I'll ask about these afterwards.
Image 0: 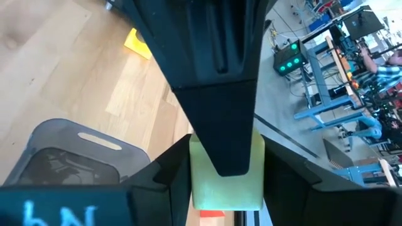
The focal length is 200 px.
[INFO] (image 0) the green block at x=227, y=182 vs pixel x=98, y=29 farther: pixel x=98, y=29
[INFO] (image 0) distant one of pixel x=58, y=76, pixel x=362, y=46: pixel x=362, y=46
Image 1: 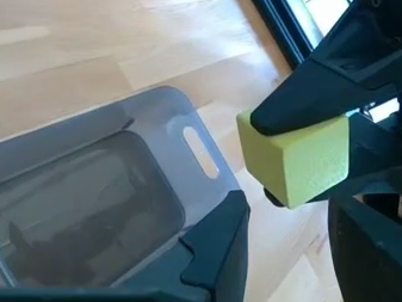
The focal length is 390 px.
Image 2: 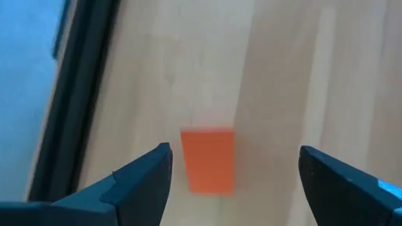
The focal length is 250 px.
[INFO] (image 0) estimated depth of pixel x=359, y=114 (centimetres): 291.6
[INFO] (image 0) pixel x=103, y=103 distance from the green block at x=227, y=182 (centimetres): 32.7
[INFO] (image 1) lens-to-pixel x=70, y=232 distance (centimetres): 35.3
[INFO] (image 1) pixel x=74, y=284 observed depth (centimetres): 33.8
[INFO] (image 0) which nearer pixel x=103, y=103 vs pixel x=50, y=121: pixel x=50, y=121
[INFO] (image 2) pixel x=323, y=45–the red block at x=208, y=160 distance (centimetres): 11.7
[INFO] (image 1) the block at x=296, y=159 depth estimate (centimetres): 14.4
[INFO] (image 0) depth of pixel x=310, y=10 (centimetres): 521.5
